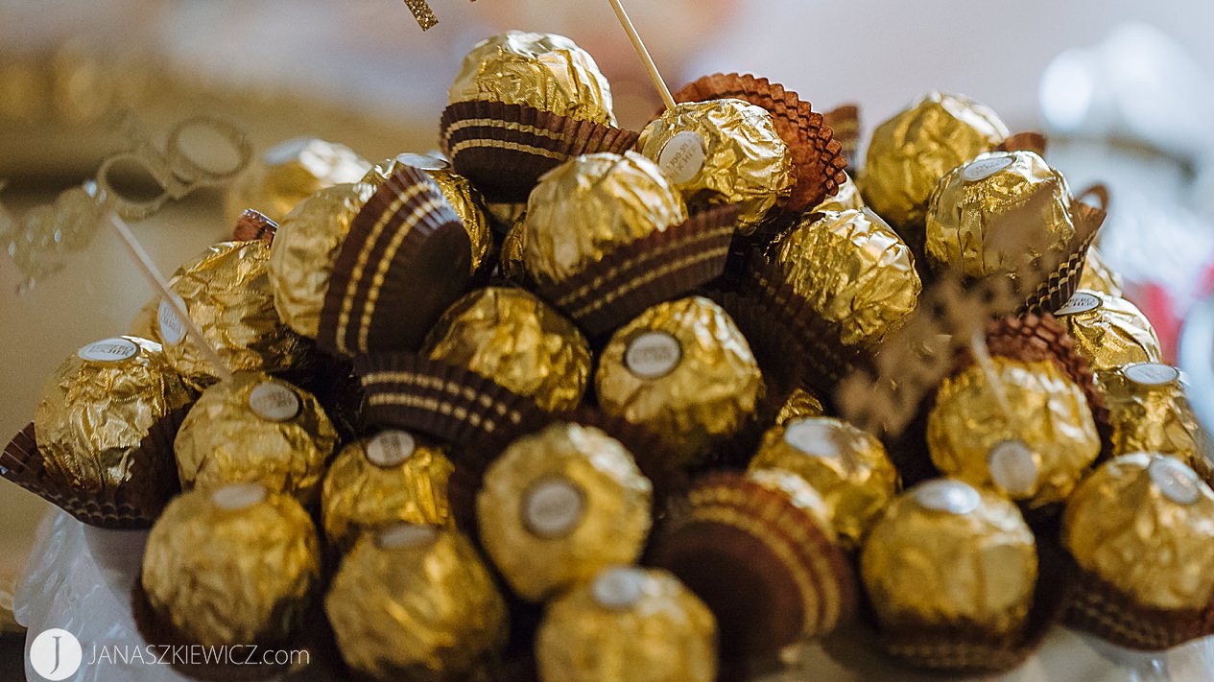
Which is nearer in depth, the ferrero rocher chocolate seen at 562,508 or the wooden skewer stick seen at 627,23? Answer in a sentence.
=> Depth-wise, of the ferrero rocher chocolate seen at 562,508 and the wooden skewer stick seen at 627,23, the nearer is the ferrero rocher chocolate.
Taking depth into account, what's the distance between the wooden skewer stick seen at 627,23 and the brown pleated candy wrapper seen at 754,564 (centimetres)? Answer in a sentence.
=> The vector from the wooden skewer stick seen at 627,23 to the brown pleated candy wrapper seen at 754,564 has a length of 12.3 centimetres.
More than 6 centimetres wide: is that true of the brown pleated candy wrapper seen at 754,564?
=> No.
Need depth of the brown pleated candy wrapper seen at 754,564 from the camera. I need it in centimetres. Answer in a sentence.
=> Along the camera's viewing axis, the brown pleated candy wrapper seen at 754,564 is 37.1 centimetres out.
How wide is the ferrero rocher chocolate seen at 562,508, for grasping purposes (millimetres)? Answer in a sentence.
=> The true width of the ferrero rocher chocolate seen at 562,508 is 29 millimetres.
